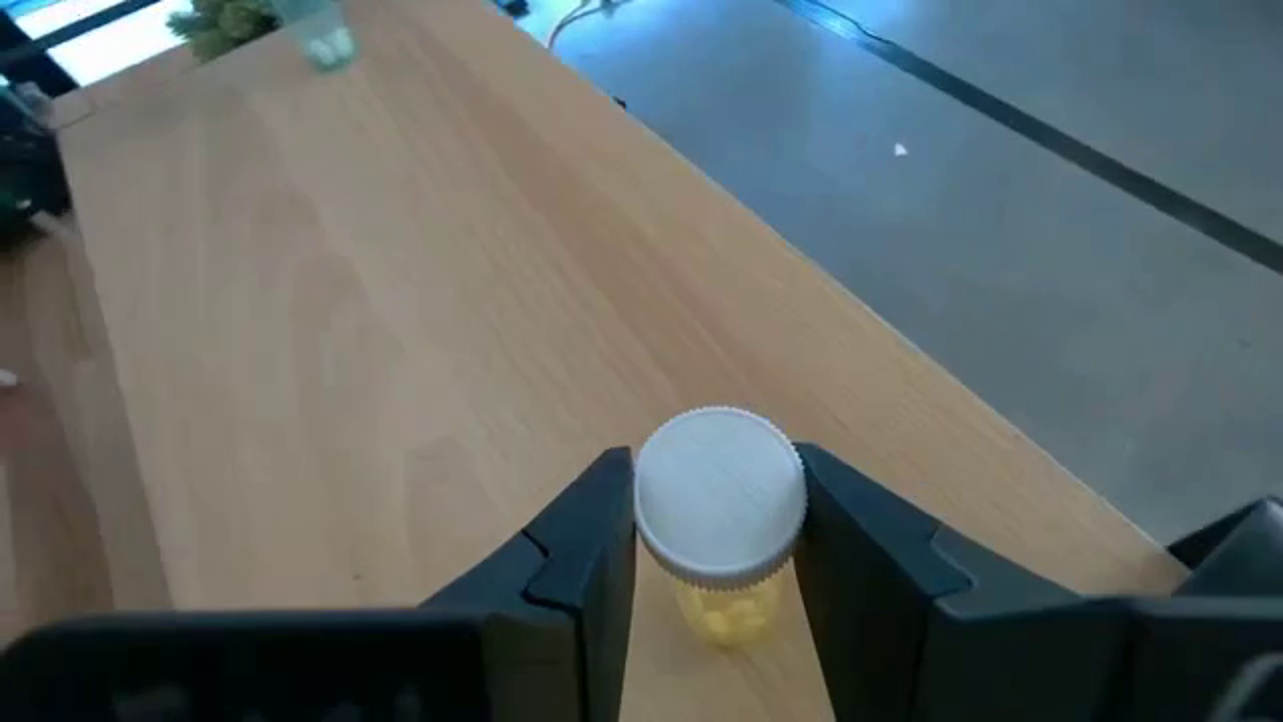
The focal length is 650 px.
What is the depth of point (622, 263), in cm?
20.4
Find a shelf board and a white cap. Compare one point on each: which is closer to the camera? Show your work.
Shelf board: pixel (403, 301), depth ≈ 20.7 cm
White cap: pixel (720, 526), depth ≈ 9.1 cm
Depths: 9.1 < 20.7
Closer to the camera: white cap
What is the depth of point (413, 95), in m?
0.267
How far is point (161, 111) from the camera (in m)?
0.287
